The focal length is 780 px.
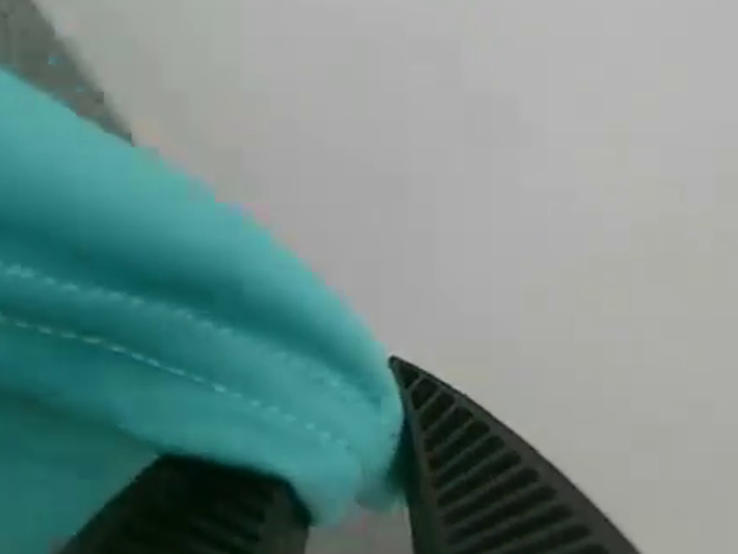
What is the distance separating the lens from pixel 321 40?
46.5 centimetres

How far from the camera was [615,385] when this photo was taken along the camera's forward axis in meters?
0.520

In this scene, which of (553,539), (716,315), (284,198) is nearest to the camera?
(553,539)

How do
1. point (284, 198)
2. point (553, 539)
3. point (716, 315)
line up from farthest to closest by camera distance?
point (284, 198)
point (716, 315)
point (553, 539)

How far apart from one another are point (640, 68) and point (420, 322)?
0.229m

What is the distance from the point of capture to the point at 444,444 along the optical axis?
107mm

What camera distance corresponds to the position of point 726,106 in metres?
0.414

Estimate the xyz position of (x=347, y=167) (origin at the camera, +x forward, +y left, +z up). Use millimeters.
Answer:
(505, 14, 71)

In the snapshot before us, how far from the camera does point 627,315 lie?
0.490 m

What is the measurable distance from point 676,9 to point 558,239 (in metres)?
0.151

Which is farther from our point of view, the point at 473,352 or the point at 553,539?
the point at 473,352

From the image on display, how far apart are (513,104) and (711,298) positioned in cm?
17.1

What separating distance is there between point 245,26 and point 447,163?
0.150 metres

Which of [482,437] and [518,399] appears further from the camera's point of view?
[518,399]

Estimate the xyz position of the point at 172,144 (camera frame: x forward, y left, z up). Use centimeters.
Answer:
(53.9, 13.3, 9.1)

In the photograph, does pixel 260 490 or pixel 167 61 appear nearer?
pixel 260 490

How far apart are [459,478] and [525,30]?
1.222ft

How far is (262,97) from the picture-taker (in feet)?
1.644

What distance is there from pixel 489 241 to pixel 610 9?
0.523 ft

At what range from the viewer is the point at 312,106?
49.1cm

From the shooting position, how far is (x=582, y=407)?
53.9 centimetres

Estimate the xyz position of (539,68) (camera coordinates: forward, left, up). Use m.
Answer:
(0.434, -0.097, 0.119)

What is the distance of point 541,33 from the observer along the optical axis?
42.4 cm
